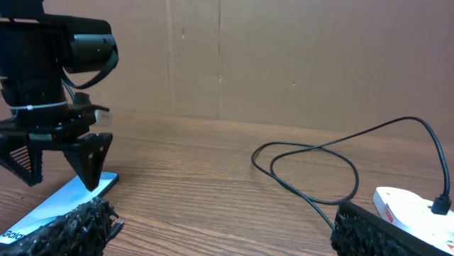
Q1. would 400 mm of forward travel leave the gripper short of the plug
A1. No.

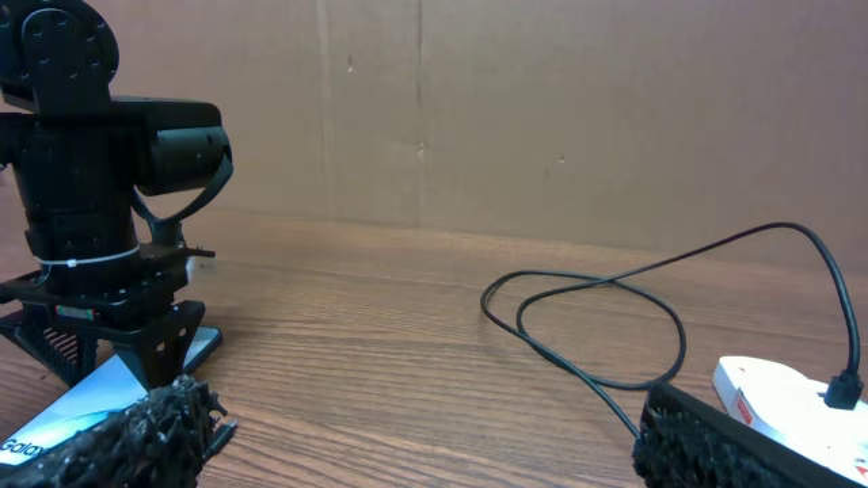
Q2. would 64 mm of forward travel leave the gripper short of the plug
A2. Yes.

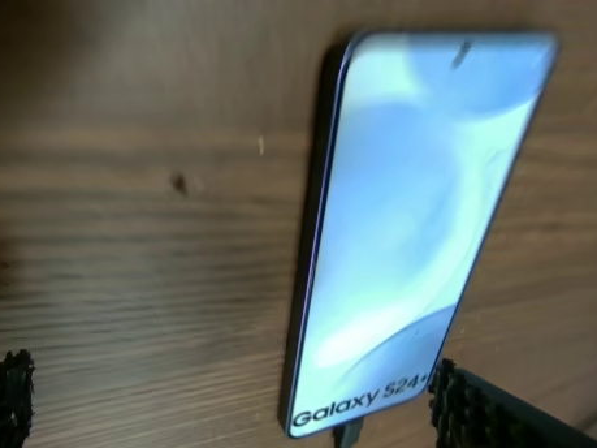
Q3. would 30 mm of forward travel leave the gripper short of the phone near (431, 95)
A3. Yes.

